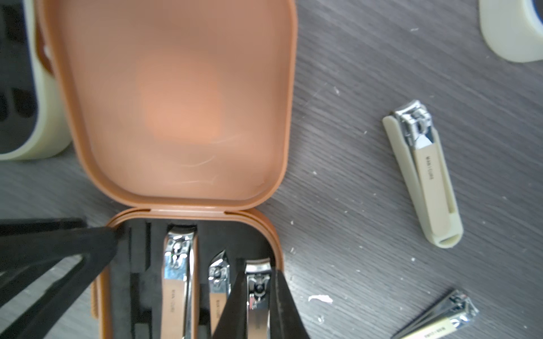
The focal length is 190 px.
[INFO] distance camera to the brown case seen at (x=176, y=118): 9.0 centimeters
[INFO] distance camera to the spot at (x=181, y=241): 10.5 centimeters
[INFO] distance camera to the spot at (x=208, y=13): 8.2 centimeters
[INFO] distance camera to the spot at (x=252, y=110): 8.9 centimeters
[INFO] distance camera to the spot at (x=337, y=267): 12.5 centimeters
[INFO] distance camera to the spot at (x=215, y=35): 8.3 centimeters
